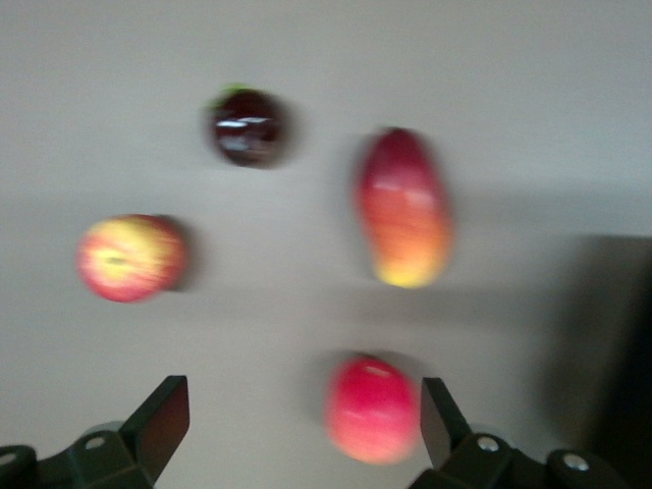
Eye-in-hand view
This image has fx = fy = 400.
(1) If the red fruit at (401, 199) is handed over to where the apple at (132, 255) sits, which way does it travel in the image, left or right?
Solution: left
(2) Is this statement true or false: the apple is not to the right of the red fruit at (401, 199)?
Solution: true
